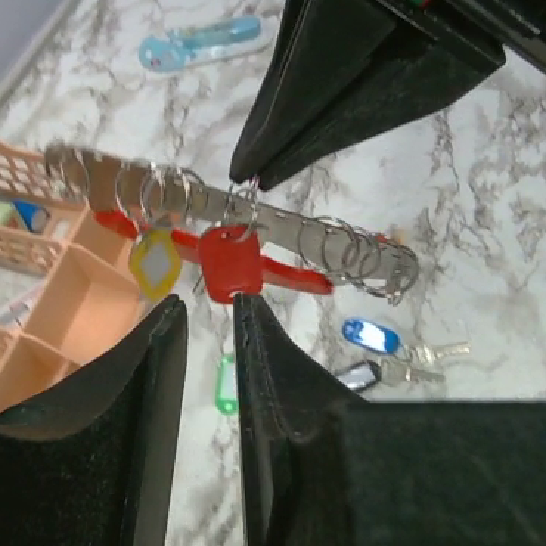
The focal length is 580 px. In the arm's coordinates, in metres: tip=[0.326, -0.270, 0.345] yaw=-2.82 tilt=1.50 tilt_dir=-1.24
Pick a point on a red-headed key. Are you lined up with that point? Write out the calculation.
Red-headed key: pixel (233, 266)
Going straight down, the gripper lands at: (282, 528)
Gap right in the picture ~ 0.003 m
Gap up in the picture ~ 0.030 m
Picture right, in the arm's axes = (cos(yaw), sin(yaw)) = (cos(-2.82), sin(-2.82)) = (-0.949, -0.316)
Picture up, in the arm's axes = (-sin(yaw), cos(yaw)) = (0.316, -0.949)
Move = gap right * picture right + gap up * picture up = 0.003 * (-0.949, -0.316) + 0.030 * (0.316, -0.949) = (0.007, -0.029) m
New position = tip + move = (0.326, -0.270) + (0.007, -0.029) = (0.333, -0.299) m
Length of the move = sqrt(0.007**2 + (-0.029)**2) = 0.030 m
Lined up (within 0.02 m)? 0.030 >= 0.02, so no
